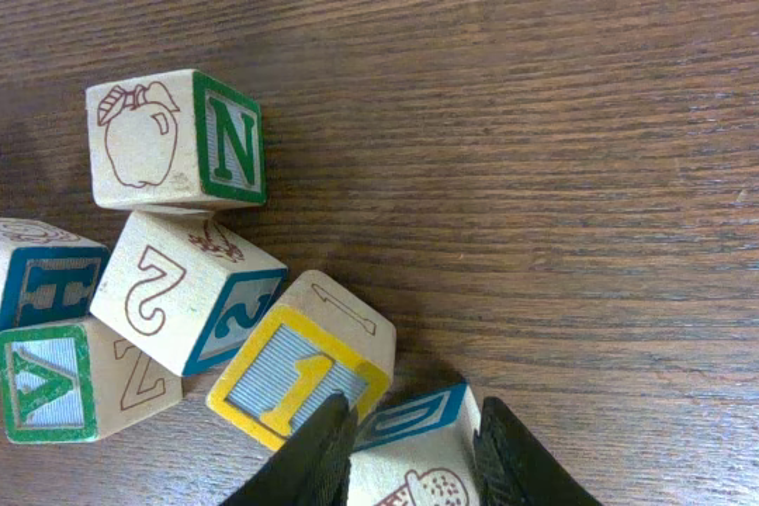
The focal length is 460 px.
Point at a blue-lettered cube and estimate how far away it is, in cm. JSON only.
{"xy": [189, 283], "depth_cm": 10.5}
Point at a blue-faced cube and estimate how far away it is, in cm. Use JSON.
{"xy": [413, 457], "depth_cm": 9.3}
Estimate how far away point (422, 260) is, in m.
0.124
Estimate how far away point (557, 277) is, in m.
0.117
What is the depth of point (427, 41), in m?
0.123
